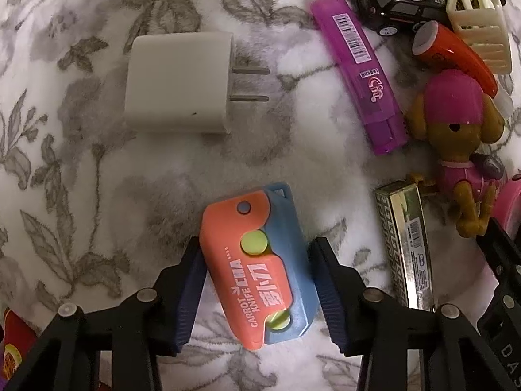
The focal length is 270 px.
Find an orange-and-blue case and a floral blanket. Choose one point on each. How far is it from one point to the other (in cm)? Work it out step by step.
Orange-and-blue case: at (263, 287), depth: about 9.7 cm
Floral blanket: at (62, 203), depth: about 12.4 cm
Offset across the image: about 11.5 cm
Depth offset = 12.4 - 9.7 = 2.7 cm
Distance = sqrt(offset across the image^2 + depth offset^2) = sqrt(11.5^2 + 2.7^2) = 11.8 cm
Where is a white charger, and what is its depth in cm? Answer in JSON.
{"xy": [180, 77], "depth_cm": 9.5}
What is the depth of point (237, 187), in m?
0.122
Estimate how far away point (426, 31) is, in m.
0.100
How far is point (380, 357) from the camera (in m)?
0.047
